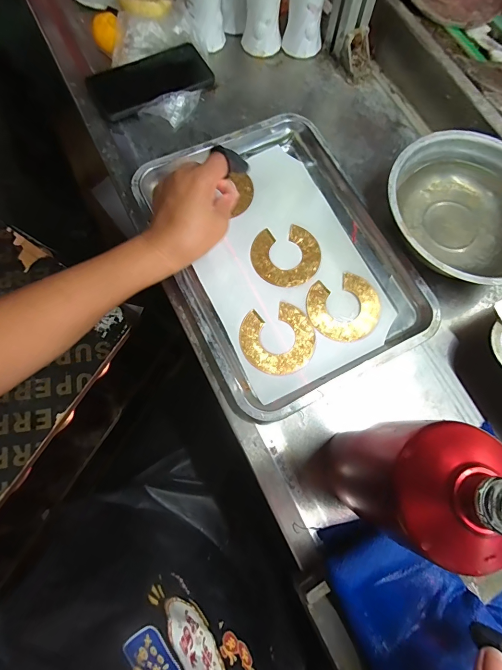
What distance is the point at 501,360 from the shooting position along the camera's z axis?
332 millimetres

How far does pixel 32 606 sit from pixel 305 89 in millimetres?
633

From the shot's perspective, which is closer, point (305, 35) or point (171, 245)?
point (171, 245)

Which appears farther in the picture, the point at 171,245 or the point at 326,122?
the point at 326,122

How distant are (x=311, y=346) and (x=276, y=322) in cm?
4.8

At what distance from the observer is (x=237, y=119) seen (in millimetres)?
471

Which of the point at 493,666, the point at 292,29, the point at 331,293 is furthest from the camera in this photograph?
the point at 292,29

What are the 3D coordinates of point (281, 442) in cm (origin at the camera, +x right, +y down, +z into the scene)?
(3.2, 11.2, 34.8)

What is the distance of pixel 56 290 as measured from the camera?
0.972 feet

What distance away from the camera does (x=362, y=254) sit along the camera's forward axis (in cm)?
41.4

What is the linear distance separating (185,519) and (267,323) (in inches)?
10.66

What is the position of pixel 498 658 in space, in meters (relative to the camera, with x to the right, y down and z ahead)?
(0.158, 0.206, 0.213)

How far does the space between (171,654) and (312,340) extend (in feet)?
0.940

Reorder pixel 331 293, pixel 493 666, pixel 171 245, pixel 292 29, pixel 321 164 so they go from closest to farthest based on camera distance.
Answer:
pixel 493 666 → pixel 171 245 → pixel 331 293 → pixel 321 164 → pixel 292 29

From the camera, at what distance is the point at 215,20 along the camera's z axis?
1.560 ft

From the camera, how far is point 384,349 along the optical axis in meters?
0.369

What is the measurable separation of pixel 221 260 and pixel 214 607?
0.354 meters

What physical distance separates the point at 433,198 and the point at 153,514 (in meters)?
0.522

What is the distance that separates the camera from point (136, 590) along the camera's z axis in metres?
0.240

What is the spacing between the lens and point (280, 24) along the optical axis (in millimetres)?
499

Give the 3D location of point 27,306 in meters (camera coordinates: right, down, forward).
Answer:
(-0.193, -0.024, 0.288)

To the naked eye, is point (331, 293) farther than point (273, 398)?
Yes

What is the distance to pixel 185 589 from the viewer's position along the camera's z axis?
0.308 m
